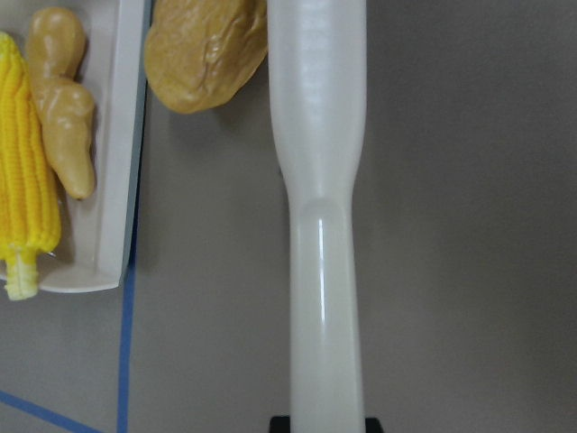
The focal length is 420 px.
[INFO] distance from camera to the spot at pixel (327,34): 13.4cm
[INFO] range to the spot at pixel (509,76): 20.6cm
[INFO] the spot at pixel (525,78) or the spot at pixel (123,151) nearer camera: the spot at pixel (525,78)
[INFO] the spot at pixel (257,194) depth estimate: 26.1cm
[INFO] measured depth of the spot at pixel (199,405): 28.5cm
